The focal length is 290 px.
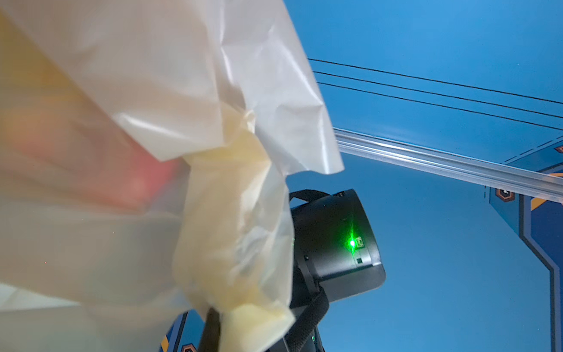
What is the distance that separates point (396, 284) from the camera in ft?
2.60

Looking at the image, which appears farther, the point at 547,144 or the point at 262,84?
the point at 547,144

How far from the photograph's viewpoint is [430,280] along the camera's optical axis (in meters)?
0.80

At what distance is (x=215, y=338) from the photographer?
3.13 inches

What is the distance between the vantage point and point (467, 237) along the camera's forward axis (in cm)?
83.7

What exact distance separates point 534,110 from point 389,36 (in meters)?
0.32

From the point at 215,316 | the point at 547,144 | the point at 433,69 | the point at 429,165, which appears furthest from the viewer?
the point at 429,165

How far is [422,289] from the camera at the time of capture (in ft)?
2.61

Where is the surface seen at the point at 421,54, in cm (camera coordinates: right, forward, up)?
(23.3, 55.0, 19.7)

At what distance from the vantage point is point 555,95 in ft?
1.94

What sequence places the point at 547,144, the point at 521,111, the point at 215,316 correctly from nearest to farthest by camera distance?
the point at 215,316 < the point at 521,111 < the point at 547,144

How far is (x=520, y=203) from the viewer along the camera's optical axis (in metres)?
0.87

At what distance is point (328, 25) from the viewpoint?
518 mm

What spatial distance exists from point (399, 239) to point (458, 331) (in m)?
0.21

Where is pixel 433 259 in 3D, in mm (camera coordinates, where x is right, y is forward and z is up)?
(361, 815, -190)

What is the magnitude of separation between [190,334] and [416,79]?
28.94 inches

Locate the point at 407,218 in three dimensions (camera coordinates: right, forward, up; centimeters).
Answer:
(31.3, 83.7, -10.1)

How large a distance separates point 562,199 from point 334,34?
722 mm

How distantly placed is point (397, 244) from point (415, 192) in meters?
0.14

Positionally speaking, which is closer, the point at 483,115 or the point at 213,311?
the point at 213,311

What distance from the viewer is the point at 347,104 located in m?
0.73

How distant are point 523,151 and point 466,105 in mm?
223

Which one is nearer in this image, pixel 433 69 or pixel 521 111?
pixel 433 69
